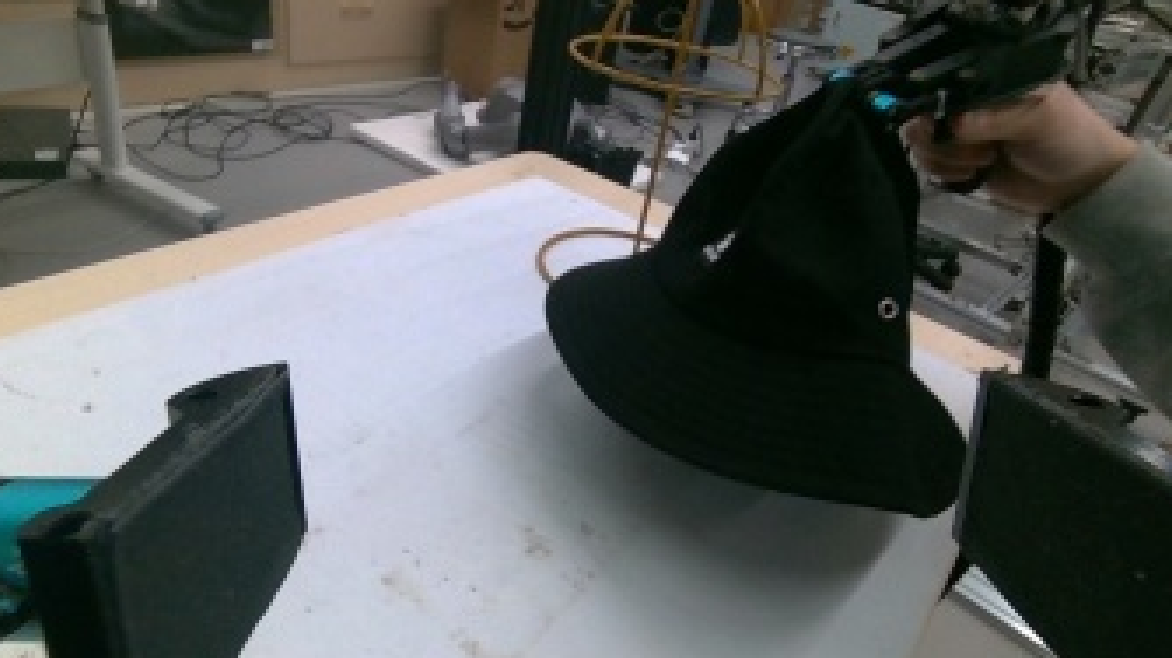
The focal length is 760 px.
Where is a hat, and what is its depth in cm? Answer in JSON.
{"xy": [729, 337], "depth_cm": 44.1}
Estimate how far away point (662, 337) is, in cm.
44.3
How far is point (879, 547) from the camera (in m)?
0.437
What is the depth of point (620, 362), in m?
0.429
